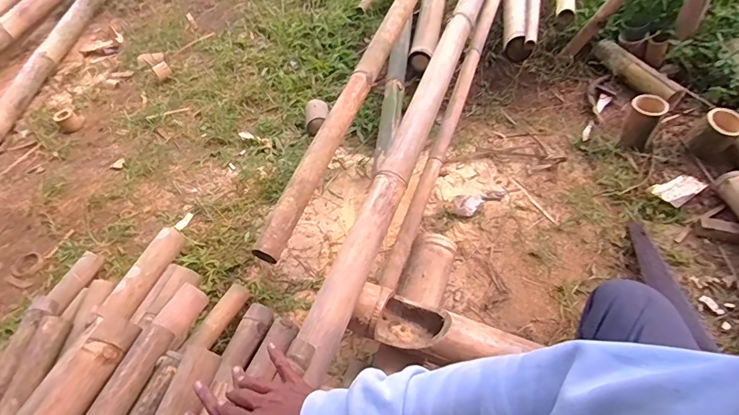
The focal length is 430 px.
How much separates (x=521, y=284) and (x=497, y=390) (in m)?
0.57

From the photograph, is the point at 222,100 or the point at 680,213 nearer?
the point at 680,213

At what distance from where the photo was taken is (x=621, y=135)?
1040 millimetres

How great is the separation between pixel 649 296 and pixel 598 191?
0.49 metres

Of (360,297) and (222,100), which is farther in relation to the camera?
(222,100)

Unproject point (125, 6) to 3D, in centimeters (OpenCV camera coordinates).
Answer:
(-100.5, -82.8, 175.9)

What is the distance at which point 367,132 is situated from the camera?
1233 mm

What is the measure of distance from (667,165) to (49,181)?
1.57 m

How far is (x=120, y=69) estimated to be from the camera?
1.55 metres

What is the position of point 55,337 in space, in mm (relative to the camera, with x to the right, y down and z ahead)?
(-582, 241, 786)

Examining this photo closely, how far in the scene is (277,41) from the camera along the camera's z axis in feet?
5.00

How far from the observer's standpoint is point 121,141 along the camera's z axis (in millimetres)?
1303

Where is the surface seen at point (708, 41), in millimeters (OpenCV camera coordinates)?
(856, -418, 1093)

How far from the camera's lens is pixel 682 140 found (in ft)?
3.33

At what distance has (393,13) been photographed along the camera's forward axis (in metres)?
1.20

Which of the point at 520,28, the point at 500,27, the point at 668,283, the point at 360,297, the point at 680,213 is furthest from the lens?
the point at 500,27

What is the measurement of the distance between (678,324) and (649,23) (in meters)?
0.96

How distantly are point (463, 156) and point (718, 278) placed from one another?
23.23 inches

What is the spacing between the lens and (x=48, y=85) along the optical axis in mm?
1494

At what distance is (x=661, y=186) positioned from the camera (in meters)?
0.98

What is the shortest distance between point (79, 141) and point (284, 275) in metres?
0.88

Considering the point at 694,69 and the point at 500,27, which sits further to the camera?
the point at 500,27

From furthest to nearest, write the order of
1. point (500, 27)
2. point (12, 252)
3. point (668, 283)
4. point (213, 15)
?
1. point (213, 15)
2. point (500, 27)
3. point (12, 252)
4. point (668, 283)
